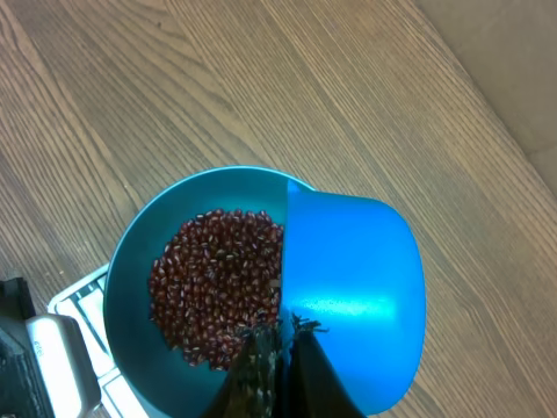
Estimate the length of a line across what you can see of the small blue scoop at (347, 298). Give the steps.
Actual size ~ 3.9 cm
Opposite edges: (282, 295), (425, 302)
Size in pixels = sqrt((425 - 282)**2 + (302 - 295)**2) = 143 px
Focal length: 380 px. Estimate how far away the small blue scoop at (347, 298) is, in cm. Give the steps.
Distance from the camera = focal length * actual size / size in pixels = 380 * 3.9 / 143 = 10.4 cm
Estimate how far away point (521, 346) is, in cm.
38.2
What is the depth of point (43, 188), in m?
0.320
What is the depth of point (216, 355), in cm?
27.8
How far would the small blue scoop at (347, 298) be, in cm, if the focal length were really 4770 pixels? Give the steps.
Distance from the camera = focal length * actual size / size in pixels = 4770 * 3.9 / 143 = 130.1 cm
